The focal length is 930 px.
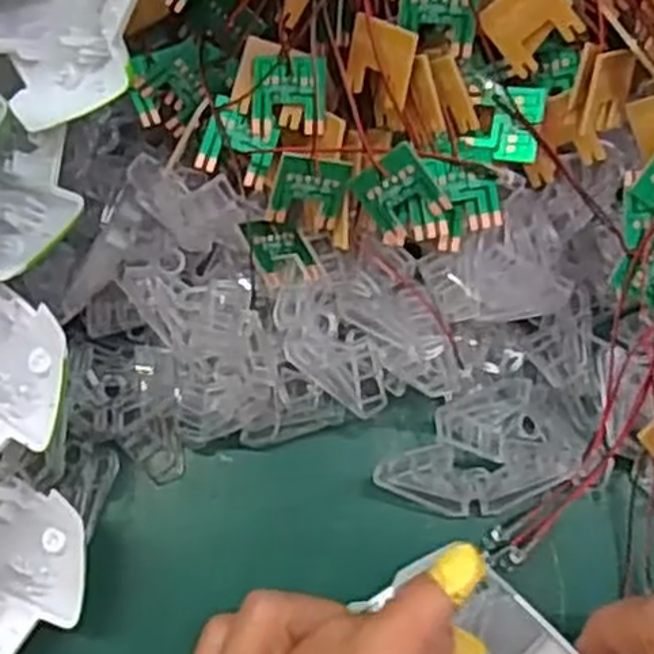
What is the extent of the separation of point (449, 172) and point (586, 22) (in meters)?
0.06

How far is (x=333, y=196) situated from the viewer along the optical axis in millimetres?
306

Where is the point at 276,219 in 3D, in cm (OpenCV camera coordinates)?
(-1.7, -3.6, 30.7)

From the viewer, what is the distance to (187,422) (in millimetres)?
320

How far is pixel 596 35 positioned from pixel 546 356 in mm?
115

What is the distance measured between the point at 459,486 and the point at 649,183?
0.389 feet

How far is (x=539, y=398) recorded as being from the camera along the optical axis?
1.103 ft

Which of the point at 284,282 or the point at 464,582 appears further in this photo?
the point at 284,282

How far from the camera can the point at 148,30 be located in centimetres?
31.0

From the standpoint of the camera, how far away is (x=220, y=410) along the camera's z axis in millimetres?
318

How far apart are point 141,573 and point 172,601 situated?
0.01 m

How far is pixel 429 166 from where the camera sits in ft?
0.95

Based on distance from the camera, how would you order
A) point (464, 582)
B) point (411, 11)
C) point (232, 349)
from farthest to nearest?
point (232, 349) > point (411, 11) > point (464, 582)

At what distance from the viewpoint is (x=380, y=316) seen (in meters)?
0.32

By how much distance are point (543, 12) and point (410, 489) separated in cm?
16.2

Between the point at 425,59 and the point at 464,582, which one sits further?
the point at 425,59

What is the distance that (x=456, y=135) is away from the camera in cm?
29.8

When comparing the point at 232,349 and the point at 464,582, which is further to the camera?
the point at 232,349

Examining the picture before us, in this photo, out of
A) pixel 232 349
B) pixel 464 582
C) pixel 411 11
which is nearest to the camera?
pixel 464 582

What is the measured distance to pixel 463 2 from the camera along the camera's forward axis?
11.02 inches

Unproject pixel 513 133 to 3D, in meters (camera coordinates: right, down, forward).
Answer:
(0.059, -0.062, 0.294)

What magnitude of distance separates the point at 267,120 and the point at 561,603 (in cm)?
19.2

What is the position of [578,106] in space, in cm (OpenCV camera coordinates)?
(7.8, -6.9, 28.8)
